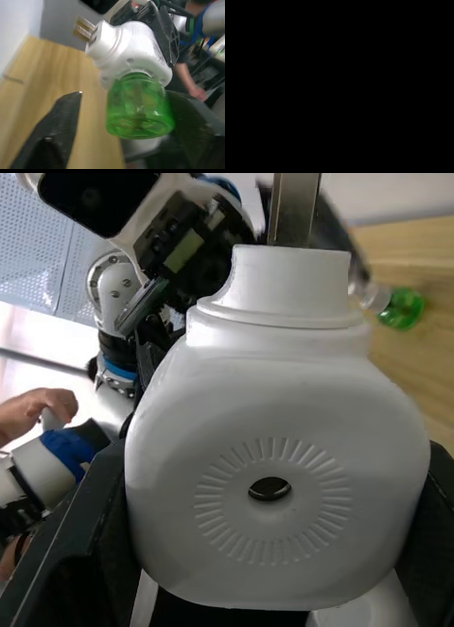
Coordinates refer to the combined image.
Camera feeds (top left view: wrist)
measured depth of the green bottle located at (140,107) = 8.1 cm
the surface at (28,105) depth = 30.9 cm
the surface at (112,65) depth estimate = 9.6 cm
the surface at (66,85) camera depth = 39.9 cm
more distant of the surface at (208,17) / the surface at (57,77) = the surface at (57,77)
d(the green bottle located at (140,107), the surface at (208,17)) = 28.8 cm
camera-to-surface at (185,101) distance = 7.6 cm
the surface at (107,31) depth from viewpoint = 9.4 cm
